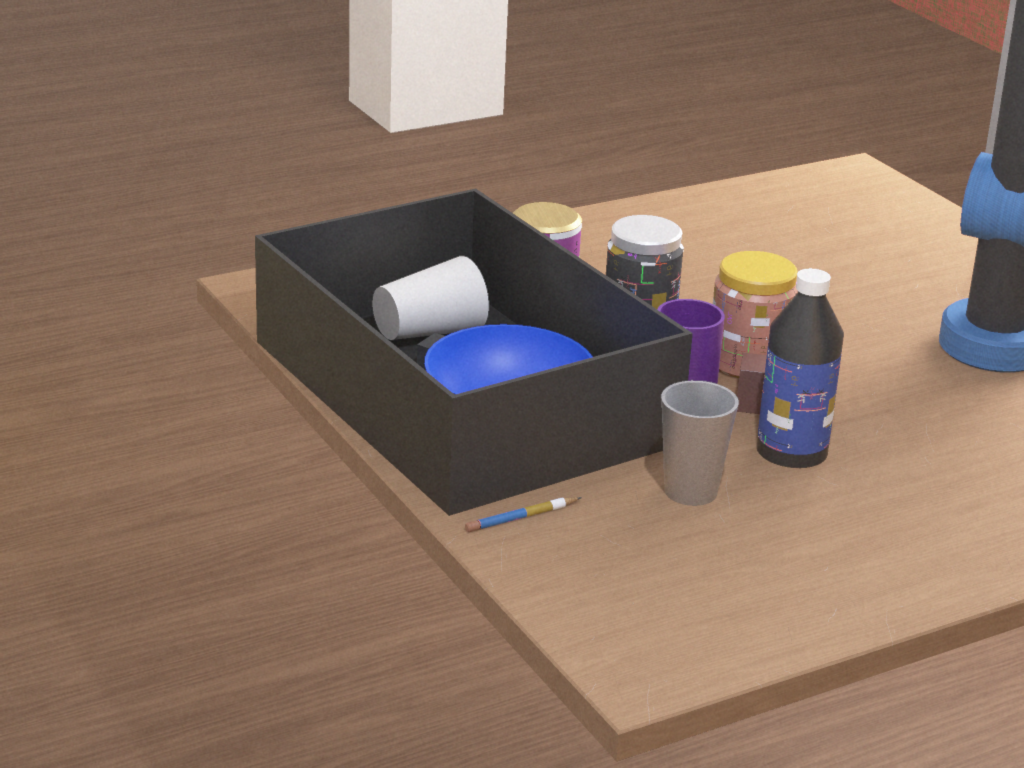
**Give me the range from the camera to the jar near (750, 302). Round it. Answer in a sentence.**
It's roughly 2.0 m from the lens.

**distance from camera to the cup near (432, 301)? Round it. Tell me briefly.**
Estimated at 2.1 m.

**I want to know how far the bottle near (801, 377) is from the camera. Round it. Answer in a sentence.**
It's 1.9 m away.

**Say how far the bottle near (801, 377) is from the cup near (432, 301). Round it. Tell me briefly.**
Somewhere around 0.4 m.

